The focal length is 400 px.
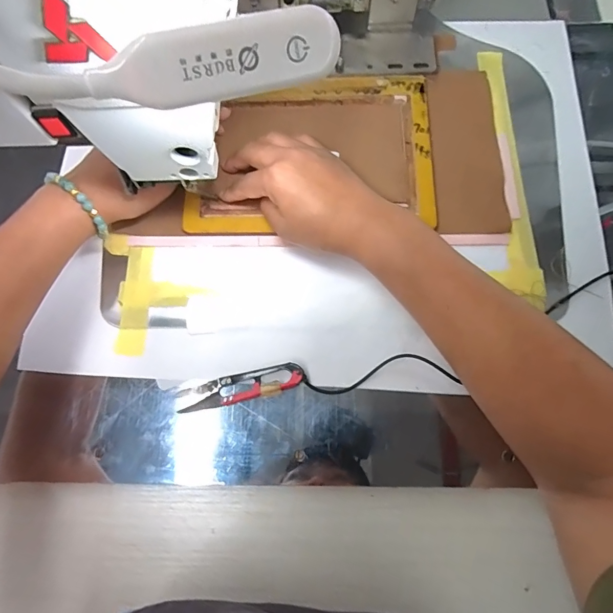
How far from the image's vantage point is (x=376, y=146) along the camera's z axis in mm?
389

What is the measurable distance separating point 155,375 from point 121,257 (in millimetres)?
114

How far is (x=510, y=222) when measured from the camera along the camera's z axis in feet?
1.176

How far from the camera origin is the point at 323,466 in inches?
12.34

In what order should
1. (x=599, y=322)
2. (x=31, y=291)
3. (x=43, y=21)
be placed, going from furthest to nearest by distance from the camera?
(x=599, y=322) → (x=31, y=291) → (x=43, y=21)

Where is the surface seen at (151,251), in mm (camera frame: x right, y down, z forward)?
(-142, -50, 369)

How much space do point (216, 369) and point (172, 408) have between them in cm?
4.7

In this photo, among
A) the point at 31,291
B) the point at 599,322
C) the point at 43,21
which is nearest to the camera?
the point at 43,21

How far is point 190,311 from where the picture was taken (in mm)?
350

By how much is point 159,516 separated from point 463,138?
0.429 m

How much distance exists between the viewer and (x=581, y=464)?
0.739 feet

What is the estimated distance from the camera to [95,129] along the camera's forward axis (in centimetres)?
24.9

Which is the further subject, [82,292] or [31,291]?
[82,292]

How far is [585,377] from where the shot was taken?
229mm

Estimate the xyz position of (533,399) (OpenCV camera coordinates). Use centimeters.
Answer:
(13.4, 5.5, 23.7)

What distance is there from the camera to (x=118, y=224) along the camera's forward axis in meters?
0.371

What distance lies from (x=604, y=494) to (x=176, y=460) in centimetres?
28.4

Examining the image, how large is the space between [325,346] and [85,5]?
25.8 centimetres

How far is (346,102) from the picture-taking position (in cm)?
40.5

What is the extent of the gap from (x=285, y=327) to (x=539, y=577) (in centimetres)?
26.8

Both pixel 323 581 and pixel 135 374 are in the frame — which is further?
pixel 135 374

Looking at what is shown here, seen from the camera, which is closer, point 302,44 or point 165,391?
point 302,44

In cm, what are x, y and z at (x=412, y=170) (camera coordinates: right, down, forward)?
(9.9, -12.7, 37.6)
